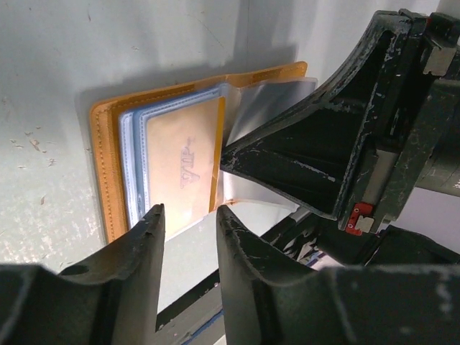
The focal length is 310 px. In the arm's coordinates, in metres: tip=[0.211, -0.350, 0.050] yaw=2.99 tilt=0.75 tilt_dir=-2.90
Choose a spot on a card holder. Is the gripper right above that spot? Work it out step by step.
Card holder: at (102, 169)
Where the gripper would land: (151, 181)
Offset right in the image ≈ -0.022 m
Offset up in the image ≈ 0.014 m
Image right, in the arm's axes = (cos(yaw), sin(yaw)) = (cos(2.99), sin(2.99)) = (-0.989, 0.151)
Image up, in the arm's axes = (-sin(yaw), cos(yaw)) = (-0.151, -0.989)
Move = offset right × image right + offset up × image up = -0.022 × (-0.989, 0.151) + 0.014 × (-0.151, -0.989) = (0.020, -0.017) m
New position = tip + move = (0.211, -0.350) + (0.020, -0.017) = (0.231, -0.367) m
Distance to move = √(0.020² + (-0.017)²) = 0.026 m
Lined up (within 0.02 m)? 0.026 ≥ 0.02, so no
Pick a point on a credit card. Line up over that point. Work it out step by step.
Credit card: at (182, 162)
Where the gripper would land: (151, 181)
Offset right in the image ≈ 0.022 m
Offset up in the image ≈ 0.004 m
Image right, in the arm's axes = (cos(yaw), sin(yaw)) = (cos(2.99), sin(2.99)) = (-0.989, 0.151)
Image up, in the arm's axes = (-sin(yaw), cos(yaw)) = (-0.151, -0.989)
Move = offset right × image right + offset up × image up = 0.022 × (-0.989, 0.151) + 0.004 × (-0.151, -0.989) = (-0.022, -0.001) m
New position = tip + move = (0.211, -0.350) + (-0.022, -0.001) = (0.189, -0.351) m
Distance to move = √((-0.022)² + (-0.001)²) = 0.022 m
Lined up already (within 0.02 m)? 0.022 ≥ 0.02, so no
